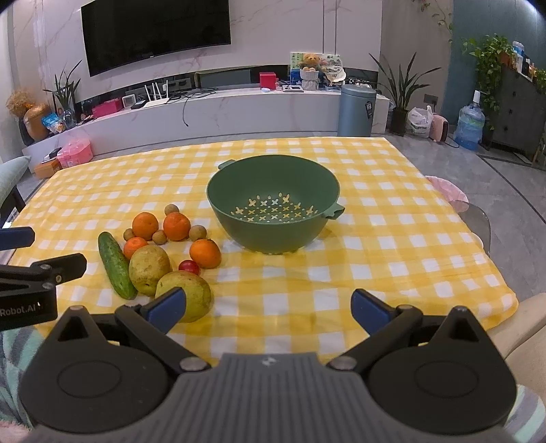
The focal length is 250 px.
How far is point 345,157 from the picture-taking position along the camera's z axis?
617 millimetres

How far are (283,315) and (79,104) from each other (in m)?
2.590

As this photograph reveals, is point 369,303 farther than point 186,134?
No

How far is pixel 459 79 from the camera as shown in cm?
164.3

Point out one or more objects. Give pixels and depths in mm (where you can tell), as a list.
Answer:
- cucumber (116, 264): 322 mm
- yellow checked tablecloth (392, 239): 396 mm
- small red fruit (189, 266)
- TV console (239, 102): 1648 mm
- green colander (273, 208): 466 mm
- blue bin (356, 110): 1503 mm

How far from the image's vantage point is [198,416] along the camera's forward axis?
0.124 ft

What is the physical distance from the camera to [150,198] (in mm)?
504

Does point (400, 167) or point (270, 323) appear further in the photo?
point (400, 167)

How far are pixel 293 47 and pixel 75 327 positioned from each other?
6.887 ft

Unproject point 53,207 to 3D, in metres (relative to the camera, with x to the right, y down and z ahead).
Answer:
(-0.581, -0.060, 0.505)

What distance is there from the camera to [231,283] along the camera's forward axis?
1.112 feet

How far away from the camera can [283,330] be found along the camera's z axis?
28.8cm

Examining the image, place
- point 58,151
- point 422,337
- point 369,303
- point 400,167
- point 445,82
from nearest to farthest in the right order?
point 422,337 → point 369,303 → point 400,167 → point 58,151 → point 445,82

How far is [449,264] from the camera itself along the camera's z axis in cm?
34.6

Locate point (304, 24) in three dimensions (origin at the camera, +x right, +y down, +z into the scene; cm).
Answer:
(26.0, -154.5, 145.1)

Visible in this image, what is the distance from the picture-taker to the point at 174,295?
11.9 centimetres

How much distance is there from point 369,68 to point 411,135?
676 millimetres

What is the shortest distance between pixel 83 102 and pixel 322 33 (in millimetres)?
2163
